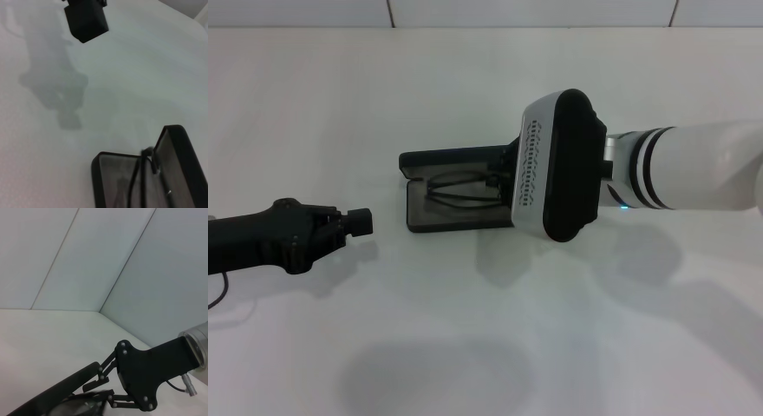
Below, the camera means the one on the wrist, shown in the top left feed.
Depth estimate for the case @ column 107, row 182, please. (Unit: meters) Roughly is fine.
Approx. 0.24 m.
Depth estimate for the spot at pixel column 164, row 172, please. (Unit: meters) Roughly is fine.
Approx. 0.24 m.
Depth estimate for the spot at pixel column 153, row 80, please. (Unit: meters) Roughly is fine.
Approx. 0.41 m.
